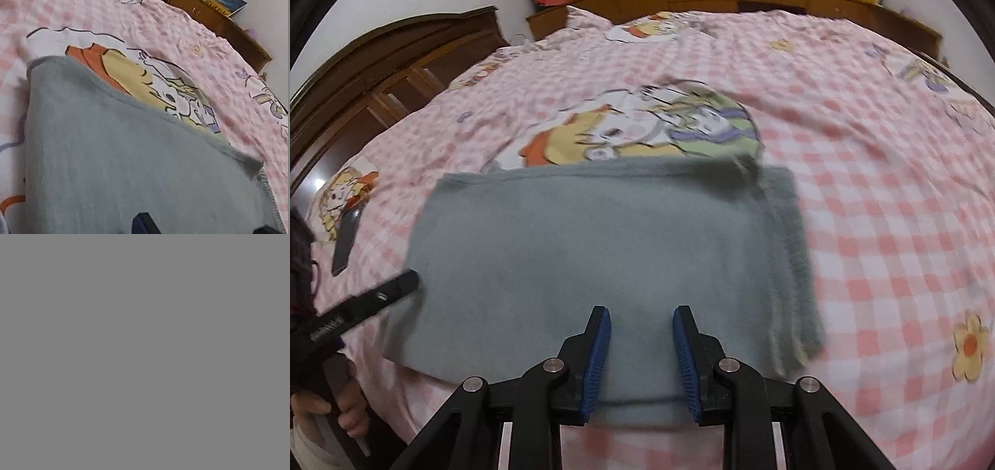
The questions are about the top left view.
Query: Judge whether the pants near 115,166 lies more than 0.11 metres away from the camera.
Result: Yes.
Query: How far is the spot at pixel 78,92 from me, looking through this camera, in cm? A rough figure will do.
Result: 17
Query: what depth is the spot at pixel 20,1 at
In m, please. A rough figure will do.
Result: 0.33
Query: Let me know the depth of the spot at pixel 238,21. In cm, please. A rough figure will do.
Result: 262
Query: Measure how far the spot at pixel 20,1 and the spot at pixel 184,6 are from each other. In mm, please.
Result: 2395
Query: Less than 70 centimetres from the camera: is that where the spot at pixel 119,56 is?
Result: Yes.
